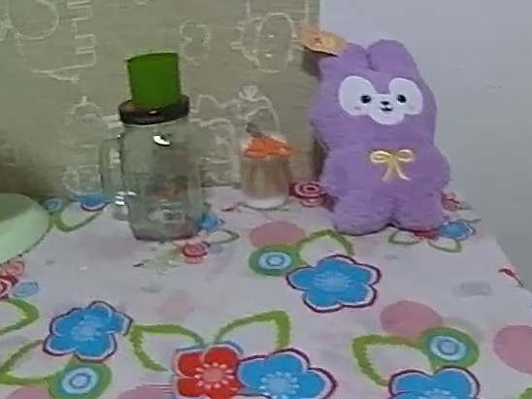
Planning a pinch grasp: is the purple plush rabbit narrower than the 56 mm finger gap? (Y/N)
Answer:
N.
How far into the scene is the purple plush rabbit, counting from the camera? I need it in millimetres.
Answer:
Around 592 mm.
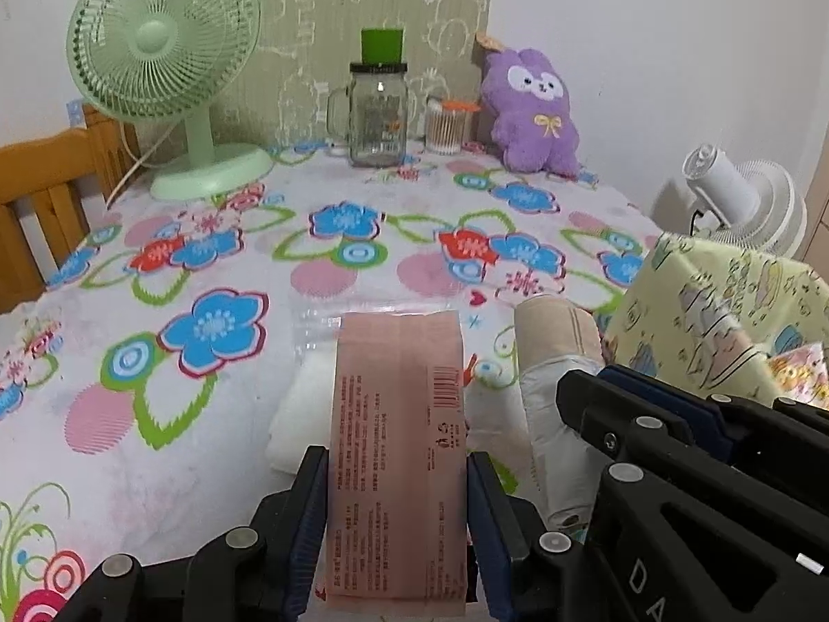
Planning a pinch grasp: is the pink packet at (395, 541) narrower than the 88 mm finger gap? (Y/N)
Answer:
Y.
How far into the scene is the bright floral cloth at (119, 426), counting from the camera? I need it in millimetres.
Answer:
Around 217 mm.
